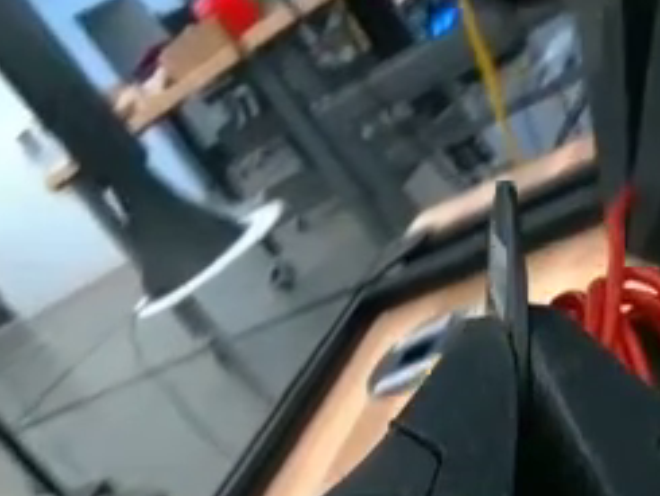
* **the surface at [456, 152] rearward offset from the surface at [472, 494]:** 2.77 m
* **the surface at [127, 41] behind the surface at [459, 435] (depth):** 5.21 m
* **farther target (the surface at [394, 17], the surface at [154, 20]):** The surface at [154, 20]
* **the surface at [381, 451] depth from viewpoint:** 0.07 m
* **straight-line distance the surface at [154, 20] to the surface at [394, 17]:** 2.85 m
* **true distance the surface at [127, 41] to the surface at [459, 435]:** 5.48 m
